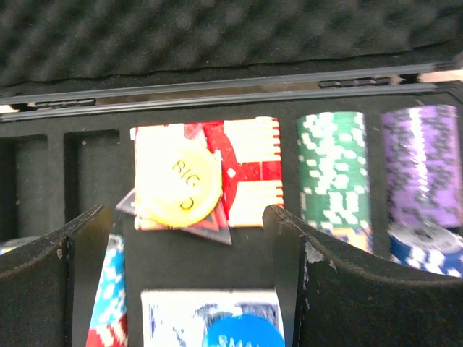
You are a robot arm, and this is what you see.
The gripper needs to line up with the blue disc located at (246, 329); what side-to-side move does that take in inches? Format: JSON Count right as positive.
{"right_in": 1.3}
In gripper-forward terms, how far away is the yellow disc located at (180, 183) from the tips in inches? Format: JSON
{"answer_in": 1.2}
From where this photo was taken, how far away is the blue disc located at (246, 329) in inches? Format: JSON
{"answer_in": 7.0}
